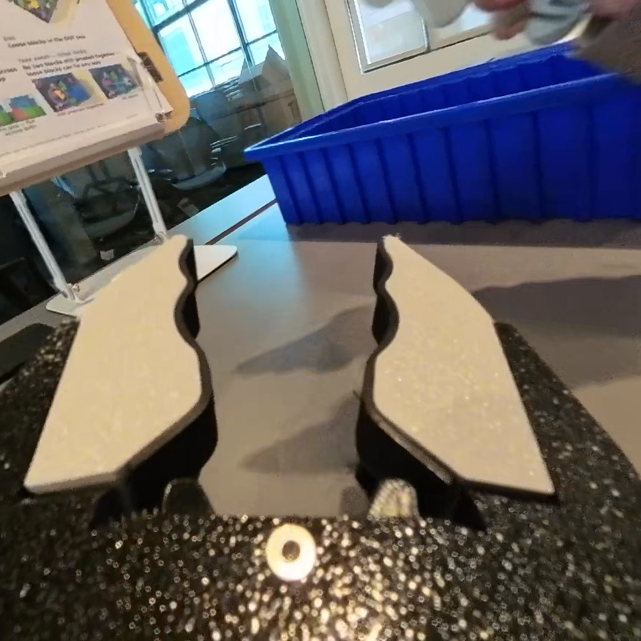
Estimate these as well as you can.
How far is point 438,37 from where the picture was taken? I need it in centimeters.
The depth is 357 centimeters.
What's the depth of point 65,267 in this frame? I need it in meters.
Its depth is about 3.33 meters.
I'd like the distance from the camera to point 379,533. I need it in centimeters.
Close to 6 centimeters.
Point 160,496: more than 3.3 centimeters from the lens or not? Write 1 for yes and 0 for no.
1
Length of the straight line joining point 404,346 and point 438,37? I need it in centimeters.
About 449 centimeters.
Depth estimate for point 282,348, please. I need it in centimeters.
28 centimeters from the camera.
